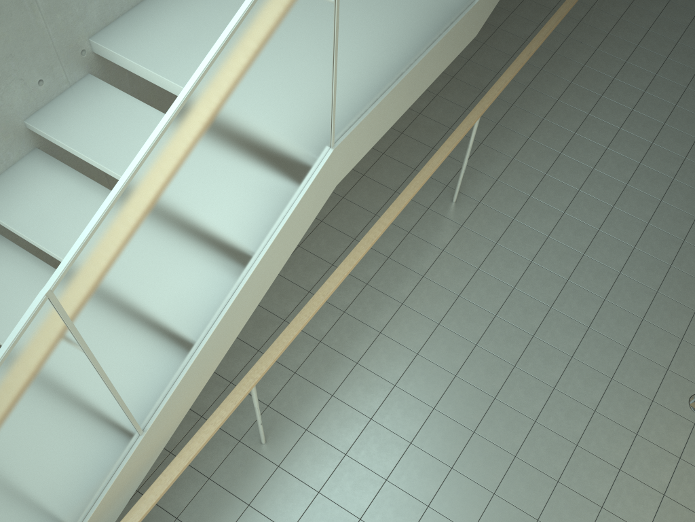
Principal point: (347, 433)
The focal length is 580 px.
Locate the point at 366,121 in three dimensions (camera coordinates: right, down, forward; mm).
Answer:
(93, -1563, 2888)

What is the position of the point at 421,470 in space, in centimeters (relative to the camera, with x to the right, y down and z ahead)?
(50, 24, 387)

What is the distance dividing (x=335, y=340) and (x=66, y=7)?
2391mm

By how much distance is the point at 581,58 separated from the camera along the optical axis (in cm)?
579

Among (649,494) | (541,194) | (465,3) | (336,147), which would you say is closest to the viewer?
(336,147)

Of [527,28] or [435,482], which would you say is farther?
[527,28]

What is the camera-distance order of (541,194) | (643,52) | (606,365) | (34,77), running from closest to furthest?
1. (34,77)
2. (606,365)
3. (541,194)
4. (643,52)

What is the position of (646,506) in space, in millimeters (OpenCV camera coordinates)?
(1996, 486, 3849)

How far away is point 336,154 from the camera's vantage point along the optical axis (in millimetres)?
2808

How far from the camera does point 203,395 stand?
401 centimetres

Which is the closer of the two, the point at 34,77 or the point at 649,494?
the point at 34,77

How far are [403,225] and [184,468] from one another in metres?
2.94

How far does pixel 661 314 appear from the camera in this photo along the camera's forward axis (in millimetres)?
4517

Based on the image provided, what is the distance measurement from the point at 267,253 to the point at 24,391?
1315 mm

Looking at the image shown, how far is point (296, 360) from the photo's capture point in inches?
164

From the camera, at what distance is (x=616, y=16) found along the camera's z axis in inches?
241

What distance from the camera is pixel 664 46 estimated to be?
5.94 m

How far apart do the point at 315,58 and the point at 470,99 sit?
12.5 ft

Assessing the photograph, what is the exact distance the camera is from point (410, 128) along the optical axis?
5.24m

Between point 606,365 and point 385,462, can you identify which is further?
point 606,365

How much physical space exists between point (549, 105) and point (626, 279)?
81.8 inches

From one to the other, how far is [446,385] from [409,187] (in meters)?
1.35

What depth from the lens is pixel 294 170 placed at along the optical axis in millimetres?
2573
